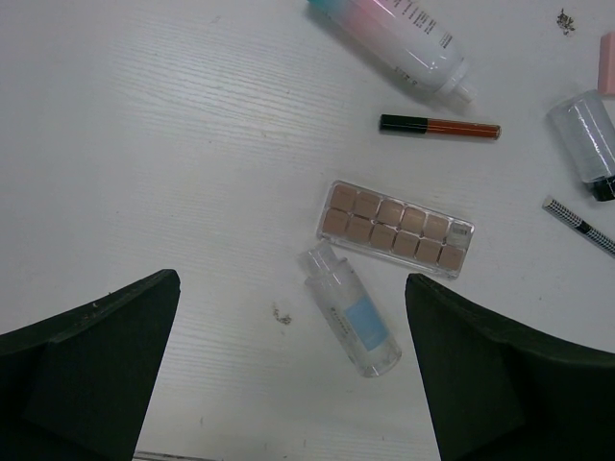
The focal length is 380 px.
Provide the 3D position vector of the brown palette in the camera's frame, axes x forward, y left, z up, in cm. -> (31.3, -5.4, 1.2)
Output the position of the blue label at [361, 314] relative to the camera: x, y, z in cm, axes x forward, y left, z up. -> (29.0, -4.5, -6.0)
